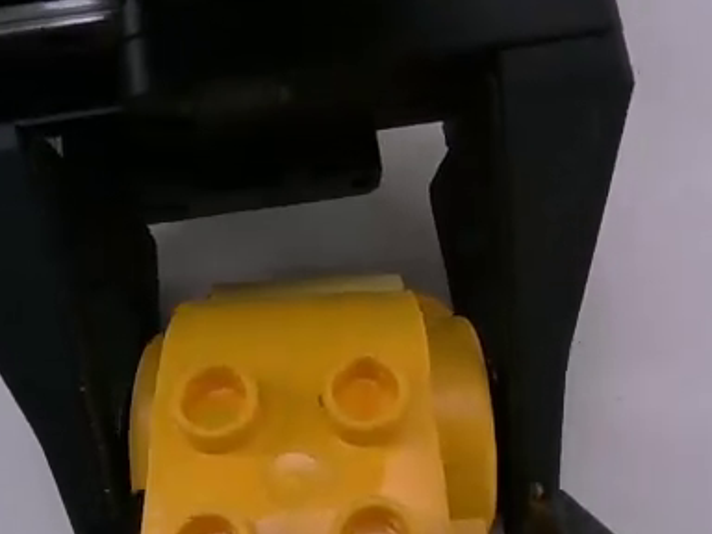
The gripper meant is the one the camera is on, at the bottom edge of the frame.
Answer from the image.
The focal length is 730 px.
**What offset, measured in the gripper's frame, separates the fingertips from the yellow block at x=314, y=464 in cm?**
left by 0.4 centimetres, up by 1.7 centimetres, back by 0.7 centimetres

